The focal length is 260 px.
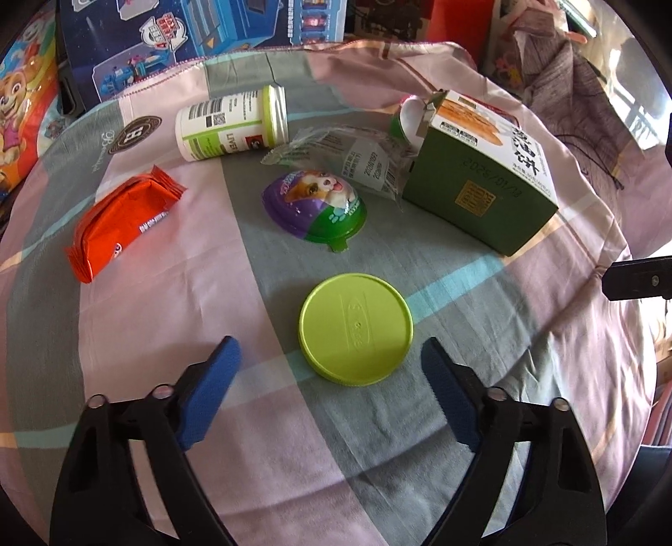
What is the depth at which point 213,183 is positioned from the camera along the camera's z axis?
0.174 m

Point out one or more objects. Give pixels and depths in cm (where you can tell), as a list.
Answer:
- crumpled clear plastic bag [353, 158]
- green band [268, 115]
- checked cloth [168, 303]: 12.6 cm
- green-and-white pastry box [479, 181]: 13.0 cm
- orange snack wrapper [122, 227]: 12.8 cm
- lime-green round lid [356, 329]: 11.9 cm

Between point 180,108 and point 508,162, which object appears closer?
point 508,162

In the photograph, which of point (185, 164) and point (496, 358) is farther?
point (185, 164)

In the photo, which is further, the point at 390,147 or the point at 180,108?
the point at 180,108

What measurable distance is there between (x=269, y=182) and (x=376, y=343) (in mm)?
133

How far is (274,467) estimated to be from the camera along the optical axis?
0.092 metres

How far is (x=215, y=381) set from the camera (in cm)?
8.4

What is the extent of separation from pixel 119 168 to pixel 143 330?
0.198 meters

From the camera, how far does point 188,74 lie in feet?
0.789

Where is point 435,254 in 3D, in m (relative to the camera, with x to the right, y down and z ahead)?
(0.068, -0.011, 0.155)

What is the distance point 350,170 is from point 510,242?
12.1cm

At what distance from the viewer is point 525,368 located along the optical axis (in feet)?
0.382

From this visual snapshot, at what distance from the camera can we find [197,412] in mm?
67

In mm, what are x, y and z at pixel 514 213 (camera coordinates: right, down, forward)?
(118, -38, 130)

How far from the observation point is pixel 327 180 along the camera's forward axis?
14.5 centimetres

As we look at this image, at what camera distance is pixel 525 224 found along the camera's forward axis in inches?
5.13

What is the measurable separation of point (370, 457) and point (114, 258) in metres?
0.201
